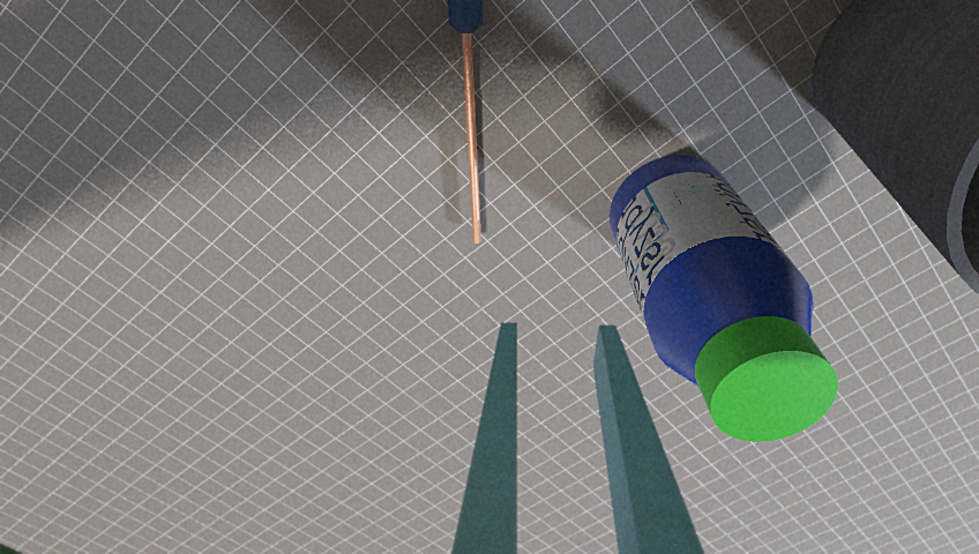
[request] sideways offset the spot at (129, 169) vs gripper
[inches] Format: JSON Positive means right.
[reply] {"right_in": -5.7}
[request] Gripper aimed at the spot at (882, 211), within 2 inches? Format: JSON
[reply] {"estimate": false}
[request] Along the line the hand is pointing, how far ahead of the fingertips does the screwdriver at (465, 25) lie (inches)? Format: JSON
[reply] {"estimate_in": 4.0}
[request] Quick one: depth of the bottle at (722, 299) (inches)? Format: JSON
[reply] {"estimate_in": 6.2}
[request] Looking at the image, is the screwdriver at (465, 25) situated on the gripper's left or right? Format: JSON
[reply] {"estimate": "left"}
